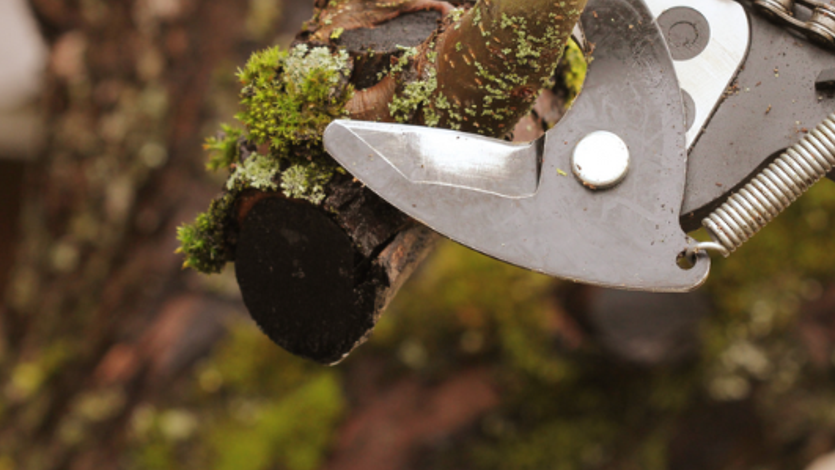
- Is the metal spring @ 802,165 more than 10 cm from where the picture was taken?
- yes
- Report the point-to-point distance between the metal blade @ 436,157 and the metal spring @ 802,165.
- 7.6 cm
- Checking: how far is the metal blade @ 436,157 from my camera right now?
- 24.6 cm
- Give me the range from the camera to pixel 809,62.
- 26.1 cm
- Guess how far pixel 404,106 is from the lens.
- 26.0 cm
